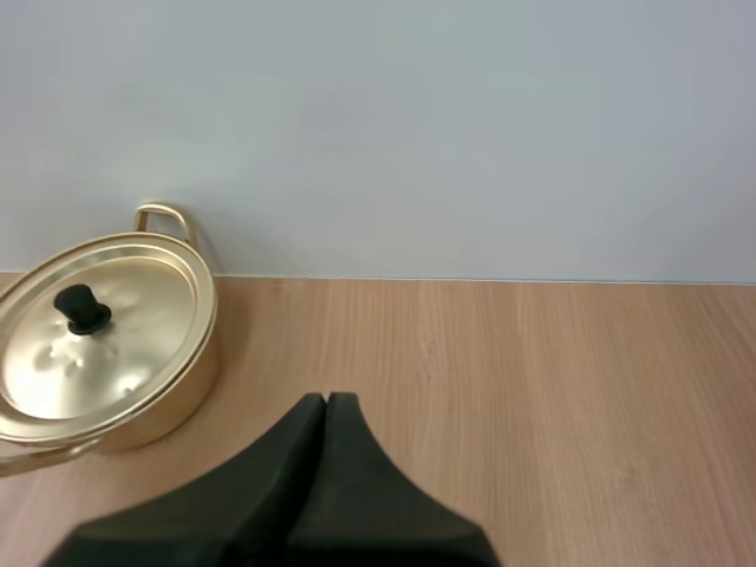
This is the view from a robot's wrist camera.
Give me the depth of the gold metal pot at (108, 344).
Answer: Approx. 11.8 inches
